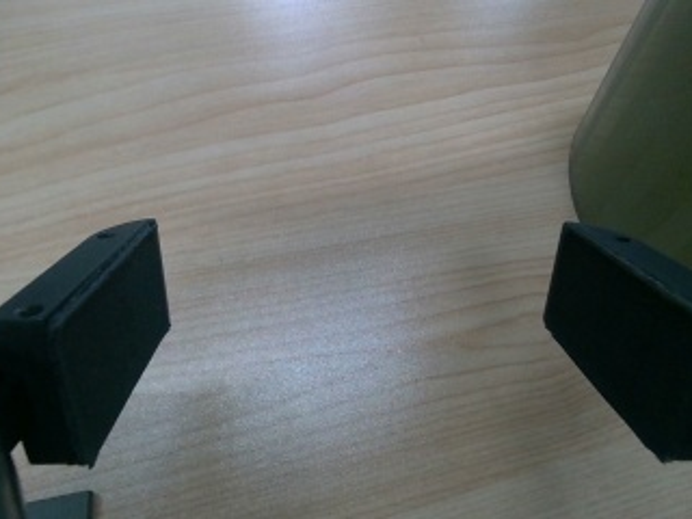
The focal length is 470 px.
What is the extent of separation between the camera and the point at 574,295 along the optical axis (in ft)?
0.304

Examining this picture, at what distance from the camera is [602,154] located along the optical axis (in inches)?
5.66

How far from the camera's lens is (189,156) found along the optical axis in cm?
16.6

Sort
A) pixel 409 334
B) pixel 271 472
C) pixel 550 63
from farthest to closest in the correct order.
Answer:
1. pixel 550 63
2. pixel 409 334
3. pixel 271 472

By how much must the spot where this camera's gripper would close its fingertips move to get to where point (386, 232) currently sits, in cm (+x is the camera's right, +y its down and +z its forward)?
(1.2, -0.4, 4.6)

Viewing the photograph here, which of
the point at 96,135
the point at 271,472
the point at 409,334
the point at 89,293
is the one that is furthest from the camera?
the point at 96,135

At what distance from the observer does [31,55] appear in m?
0.192

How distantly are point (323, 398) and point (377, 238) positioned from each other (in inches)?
2.14

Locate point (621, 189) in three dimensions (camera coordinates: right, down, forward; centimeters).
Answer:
(7.7, -2.0, 13.2)

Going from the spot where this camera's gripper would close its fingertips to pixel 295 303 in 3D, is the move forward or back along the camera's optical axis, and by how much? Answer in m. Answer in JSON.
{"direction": "forward", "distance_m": 0.031}

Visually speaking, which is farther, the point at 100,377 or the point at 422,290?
the point at 422,290

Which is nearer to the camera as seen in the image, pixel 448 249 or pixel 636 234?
pixel 636 234

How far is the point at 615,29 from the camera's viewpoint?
0.743ft

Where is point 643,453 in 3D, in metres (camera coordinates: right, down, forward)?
(0.077, 0.050, 0.123)

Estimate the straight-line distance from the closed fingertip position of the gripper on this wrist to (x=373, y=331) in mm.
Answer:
38

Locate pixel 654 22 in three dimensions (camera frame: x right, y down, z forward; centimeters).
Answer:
(7.3, -5.6, 11.2)

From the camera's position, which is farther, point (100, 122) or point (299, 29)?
point (299, 29)

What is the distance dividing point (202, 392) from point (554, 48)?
208 mm

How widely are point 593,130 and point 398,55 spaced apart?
0.089 m

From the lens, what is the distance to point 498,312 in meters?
0.141

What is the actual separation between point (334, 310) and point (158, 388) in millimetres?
52

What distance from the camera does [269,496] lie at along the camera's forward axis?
0.365ft

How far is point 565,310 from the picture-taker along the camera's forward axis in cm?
9.5

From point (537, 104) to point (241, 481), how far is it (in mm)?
175

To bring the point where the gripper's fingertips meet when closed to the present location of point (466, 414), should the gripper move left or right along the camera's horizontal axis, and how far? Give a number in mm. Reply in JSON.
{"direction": "right", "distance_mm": 31}

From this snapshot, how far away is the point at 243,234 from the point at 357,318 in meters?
0.046

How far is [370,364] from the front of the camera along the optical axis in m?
0.130
